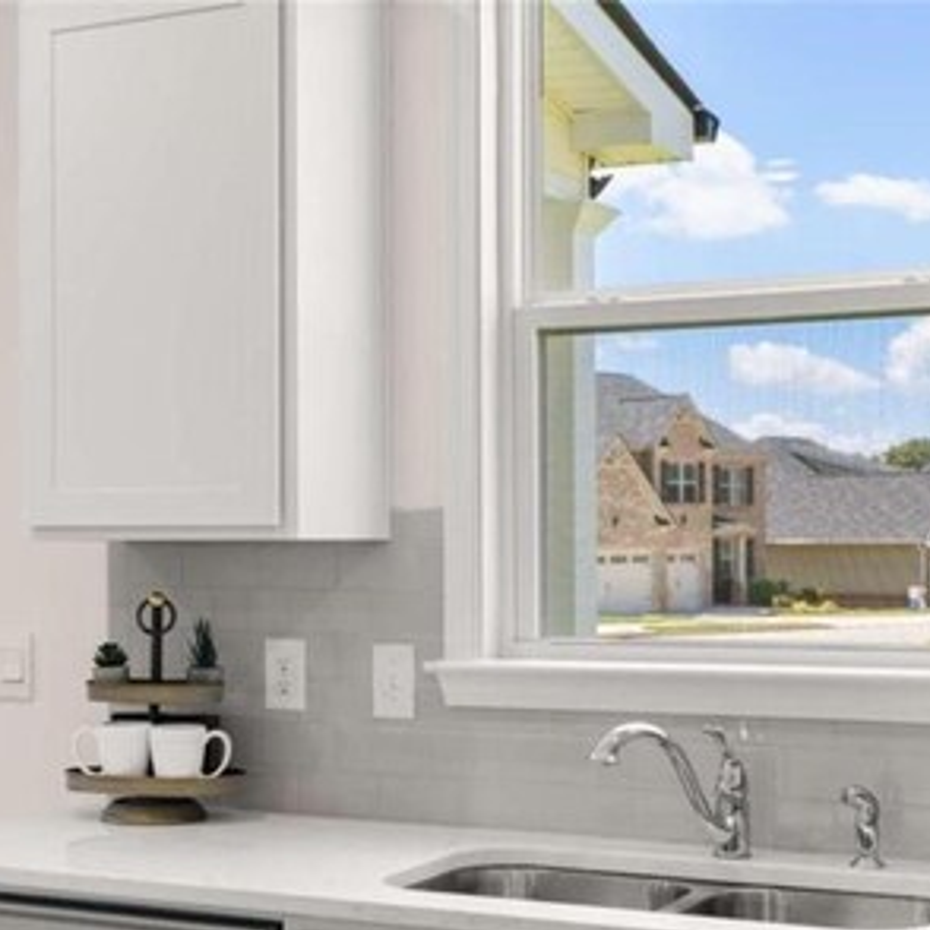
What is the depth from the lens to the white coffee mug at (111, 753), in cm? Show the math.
Edge pixels: (73, 749), (149, 749)
True size across the view ≈ 12.2 cm
Size in pixels = 149 − 73 = 76 px
Focal length ≈ 1930 px
Depth = focal length × true size / size in pixels = 1930 × 12.2 / 76 = 309.8 cm
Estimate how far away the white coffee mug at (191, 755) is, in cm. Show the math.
Edge pixels: (149, 751), (233, 751)
True size across the view ≈ 13.5 cm
Size in pixels = 233 − 149 = 84 px
Depth = focal length × true size / size in pixels = 1930 × 13.5 / 84 = 310.2 cm
